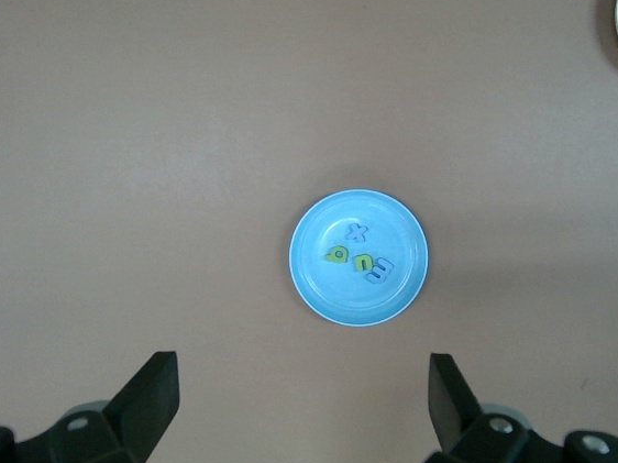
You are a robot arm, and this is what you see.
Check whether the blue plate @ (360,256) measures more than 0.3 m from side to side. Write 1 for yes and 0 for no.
0
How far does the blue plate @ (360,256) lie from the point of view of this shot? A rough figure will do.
63 cm
